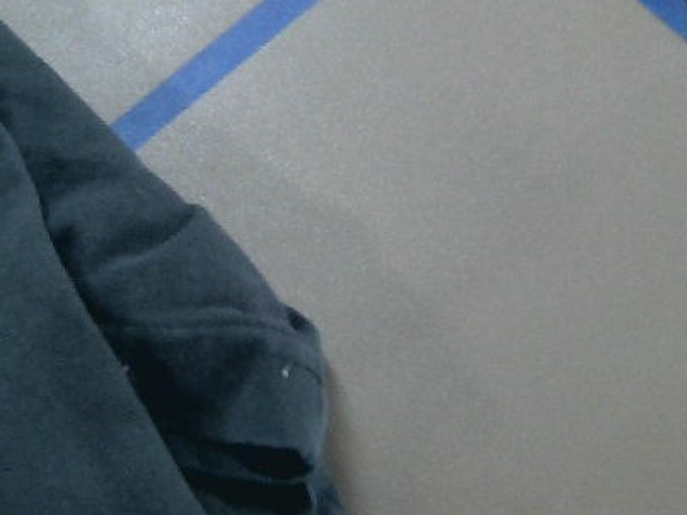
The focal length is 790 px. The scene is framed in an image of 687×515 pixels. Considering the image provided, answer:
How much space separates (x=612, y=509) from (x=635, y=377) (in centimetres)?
3.0

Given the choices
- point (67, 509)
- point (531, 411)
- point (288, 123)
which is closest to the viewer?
point (67, 509)

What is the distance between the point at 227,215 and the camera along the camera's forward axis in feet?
0.638

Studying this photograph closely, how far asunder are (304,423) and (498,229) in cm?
6.7

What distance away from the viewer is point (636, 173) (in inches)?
7.73

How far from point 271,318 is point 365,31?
0.275 feet

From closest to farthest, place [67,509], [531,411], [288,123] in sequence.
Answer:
[67,509] < [531,411] < [288,123]

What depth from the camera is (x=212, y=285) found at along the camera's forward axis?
169mm

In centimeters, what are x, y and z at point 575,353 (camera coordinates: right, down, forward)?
(5.3, 2.2, 18.4)

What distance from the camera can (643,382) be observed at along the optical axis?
183 millimetres

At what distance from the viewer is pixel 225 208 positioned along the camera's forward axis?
7.67 inches

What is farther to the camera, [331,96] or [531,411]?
[331,96]

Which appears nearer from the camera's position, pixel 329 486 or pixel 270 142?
pixel 329 486

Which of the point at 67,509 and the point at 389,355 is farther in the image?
the point at 389,355

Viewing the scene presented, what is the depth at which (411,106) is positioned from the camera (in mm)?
202

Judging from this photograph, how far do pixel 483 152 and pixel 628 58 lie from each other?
0.143 feet

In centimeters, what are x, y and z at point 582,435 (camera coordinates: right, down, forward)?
(5.3, 4.0, 17.9)

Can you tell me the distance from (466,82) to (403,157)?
2.5 cm

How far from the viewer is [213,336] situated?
0.542 feet

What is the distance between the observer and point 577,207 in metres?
0.194

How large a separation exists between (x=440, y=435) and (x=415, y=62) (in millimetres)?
94

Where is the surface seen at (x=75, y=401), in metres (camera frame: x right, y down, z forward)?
(-0.056, 0.030, 0.159)

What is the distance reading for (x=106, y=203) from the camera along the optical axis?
0.172 metres
